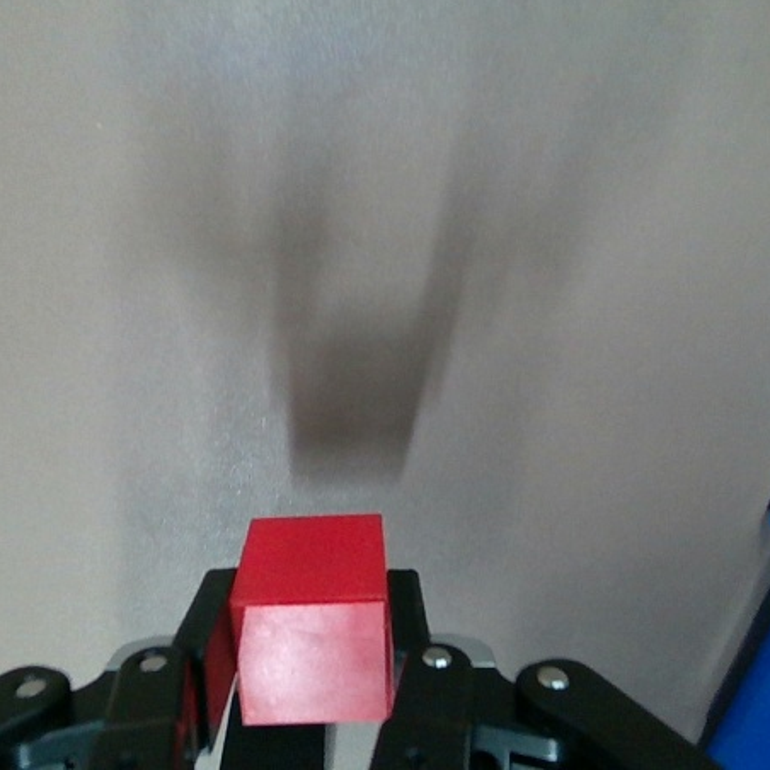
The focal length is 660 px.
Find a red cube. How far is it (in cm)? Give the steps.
Position in the image: (312, 632)
Opposite edges: (304, 516), (316, 723)
Apparent span = √((316 − 304)² + (723 − 516)²) = 207 px
Real span ≈ 4.7 cm
Distance = focal length × real span ÷ apparent span = 660 × 4.7 ÷ 207 = 15.0 cm
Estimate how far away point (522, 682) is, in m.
0.108
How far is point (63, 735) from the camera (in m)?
0.104
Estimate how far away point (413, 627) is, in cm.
13.0
